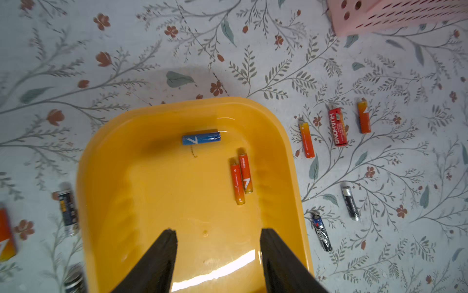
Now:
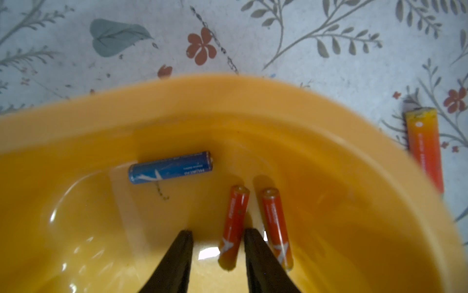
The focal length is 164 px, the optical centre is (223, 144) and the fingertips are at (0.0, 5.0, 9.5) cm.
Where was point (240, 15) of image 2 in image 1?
[233, 78]
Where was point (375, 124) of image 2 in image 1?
[288, 128]
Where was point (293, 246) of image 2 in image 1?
[253, 181]
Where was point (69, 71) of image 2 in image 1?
[153, 91]
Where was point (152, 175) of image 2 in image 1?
[193, 139]
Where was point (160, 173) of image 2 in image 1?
[197, 138]
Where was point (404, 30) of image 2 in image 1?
[295, 92]
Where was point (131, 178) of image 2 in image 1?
[183, 139]
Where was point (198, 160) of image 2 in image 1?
[216, 134]
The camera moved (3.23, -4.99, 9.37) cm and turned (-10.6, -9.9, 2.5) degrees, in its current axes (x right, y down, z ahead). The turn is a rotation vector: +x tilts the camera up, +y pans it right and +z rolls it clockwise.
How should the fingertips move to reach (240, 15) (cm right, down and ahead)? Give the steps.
In image 1: (233, 78)
Lens distortion: small
Corrected for the turn = (233, 78) rotated by (10.6, 9.9, -2.5) degrees = (261, 36)
Shift in x = 261 - 240 = 21 px
Pixels from centre = 261 - 223 = 38 px
Depth = (focal length · move right - pixels from centre · move ahead) / shift = (164 · 3.23 - 38 · 9.37) / 21 = (529.72 - 356.06) / 21 = 173.66 / 21 = 8.3 cm
Right of the camera ≈ 0.9 cm
Down from the camera ≈ -6.1 cm
Offset = (right, down, depth) - fingertips = (0.9, -6.1, 8.3) - (0.0, 5.0, 9.5) = (0.9, -11.1, -1.2) cm
Between the fingers? no
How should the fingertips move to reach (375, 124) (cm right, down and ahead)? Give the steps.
In image 1: (288, 128)
Lens distortion: small
Corrected for the turn = (288, 128) rotated by (10.6, 9.9, -2.5) degrees = (326, 89)
Shift in x = 326 - 375 = -49 px
Pixels from centre = 326 - 223 = 103 px
Depth = (focal length · move right - pixels from centre · move ahead) / shift = (164 · 3.23 - 103 · 9.37) / (-49) = (529.72 - 965.11) / (-49) = -435.39 / (-49) = 8.9 cm
Right of the camera = (x - centre x) · depth / focal length = (375 - 223) · 8.9 / 164 = 8.2 cm
Down from the camera = (y - centre y) · depth / focal length = (124 - 144) · 8.9 / 164 = -1.1 cm
Offset = (right, down, depth) - fingertips = (8.2, -1.1, 8.9) - (0.0, 5.0, 9.5) = (8.2, -6.1, -0.6) cm
Between the fingers? no
